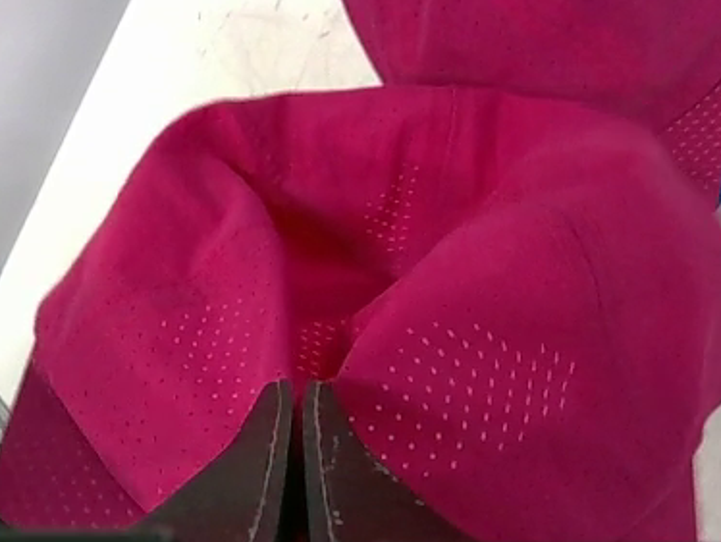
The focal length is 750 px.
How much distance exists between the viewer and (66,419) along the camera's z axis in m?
0.17

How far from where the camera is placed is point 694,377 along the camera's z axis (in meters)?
0.18

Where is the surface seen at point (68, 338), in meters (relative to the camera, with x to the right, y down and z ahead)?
(-0.072, 0.017, 0.180)

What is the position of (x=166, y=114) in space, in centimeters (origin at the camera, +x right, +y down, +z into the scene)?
(-17.5, -14.0, 67.6)

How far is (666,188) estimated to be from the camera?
0.19 metres

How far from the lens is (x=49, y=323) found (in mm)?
186

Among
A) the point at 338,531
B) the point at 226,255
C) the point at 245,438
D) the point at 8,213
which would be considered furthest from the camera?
the point at 8,213

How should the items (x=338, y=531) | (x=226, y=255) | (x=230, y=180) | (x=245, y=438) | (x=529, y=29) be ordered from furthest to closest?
(x=529, y=29) → (x=230, y=180) → (x=226, y=255) → (x=245, y=438) → (x=338, y=531)

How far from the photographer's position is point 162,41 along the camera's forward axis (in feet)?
2.29

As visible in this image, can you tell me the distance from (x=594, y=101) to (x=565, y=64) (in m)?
0.02

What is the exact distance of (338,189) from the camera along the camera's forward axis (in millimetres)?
230

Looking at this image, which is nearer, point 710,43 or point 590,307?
point 590,307

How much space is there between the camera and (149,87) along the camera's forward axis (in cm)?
69.6

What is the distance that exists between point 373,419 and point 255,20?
55.2 cm

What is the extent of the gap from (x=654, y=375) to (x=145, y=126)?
0.60 meters

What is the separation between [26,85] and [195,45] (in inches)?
8.68

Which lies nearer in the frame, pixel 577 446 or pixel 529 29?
pixel 577 446

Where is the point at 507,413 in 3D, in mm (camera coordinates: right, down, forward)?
(30, 29, 155)

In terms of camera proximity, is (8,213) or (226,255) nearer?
(226,255)

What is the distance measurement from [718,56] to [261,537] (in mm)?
274

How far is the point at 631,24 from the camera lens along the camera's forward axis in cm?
26.2

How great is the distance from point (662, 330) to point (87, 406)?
0.13 metres

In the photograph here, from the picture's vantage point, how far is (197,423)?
0.16 m
